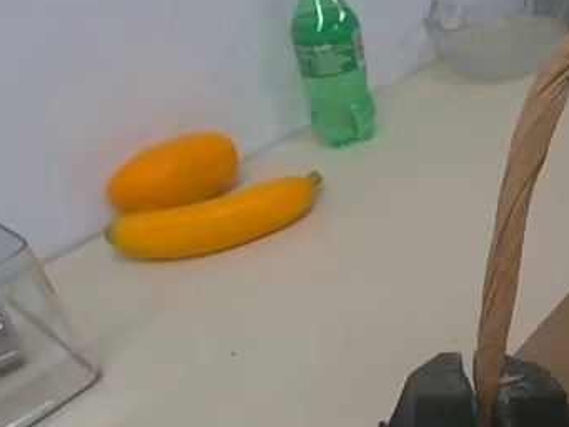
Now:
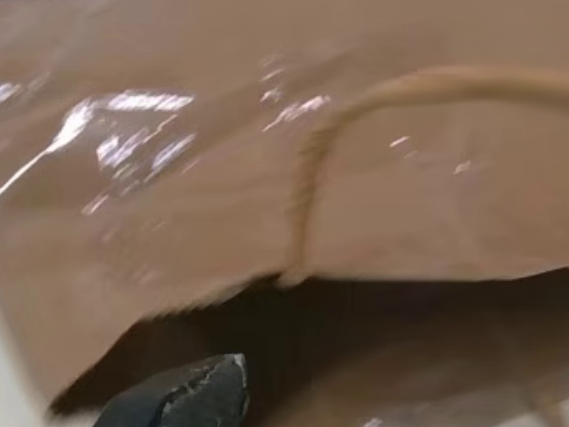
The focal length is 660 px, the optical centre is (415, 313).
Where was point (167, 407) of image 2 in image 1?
on the gripper
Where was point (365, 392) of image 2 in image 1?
out of view
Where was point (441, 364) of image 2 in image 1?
out of view
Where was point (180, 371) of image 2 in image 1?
on the gripper
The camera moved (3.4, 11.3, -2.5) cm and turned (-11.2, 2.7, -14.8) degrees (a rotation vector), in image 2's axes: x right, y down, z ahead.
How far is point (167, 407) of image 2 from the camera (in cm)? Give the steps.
In image 1: it moves with the camera, so can't triangulate
Depth ≈ 7.6 cm
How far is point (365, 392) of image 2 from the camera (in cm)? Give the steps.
In image 1: out of view, so can't triangulate
Depth ≈ 22.9 cm
